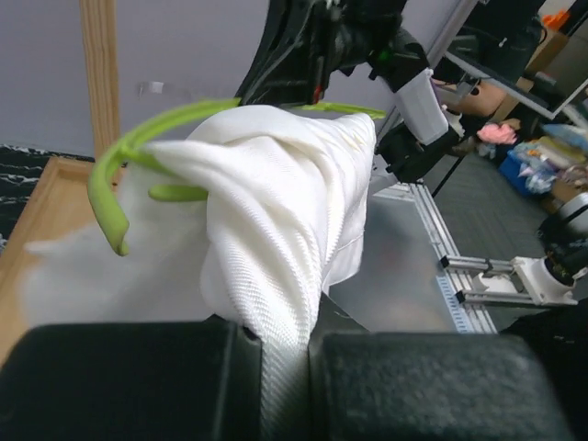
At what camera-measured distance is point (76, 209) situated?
0.750 metres

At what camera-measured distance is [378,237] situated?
3.307 ft

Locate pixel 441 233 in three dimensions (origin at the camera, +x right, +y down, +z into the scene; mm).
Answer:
(451, 31, 1102)

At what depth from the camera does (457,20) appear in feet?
2.438

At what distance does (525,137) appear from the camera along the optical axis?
3.357 meters

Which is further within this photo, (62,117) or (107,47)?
(62,117)

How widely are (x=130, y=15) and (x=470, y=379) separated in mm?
839

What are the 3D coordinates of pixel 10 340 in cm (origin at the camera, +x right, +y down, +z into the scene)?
(-45.4, 18.6, 56.5)

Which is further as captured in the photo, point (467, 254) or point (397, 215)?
point (467, 254)

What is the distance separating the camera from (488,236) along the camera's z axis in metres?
2.531

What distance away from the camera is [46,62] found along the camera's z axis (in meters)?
0.730

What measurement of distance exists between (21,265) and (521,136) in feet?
12.848

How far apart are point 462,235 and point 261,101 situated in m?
2.403

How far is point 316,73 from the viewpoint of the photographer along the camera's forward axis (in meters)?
0.372

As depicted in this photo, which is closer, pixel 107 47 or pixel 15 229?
pixel 107 47

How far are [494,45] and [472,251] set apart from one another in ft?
5.673

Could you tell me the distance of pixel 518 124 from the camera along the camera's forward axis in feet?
11.373
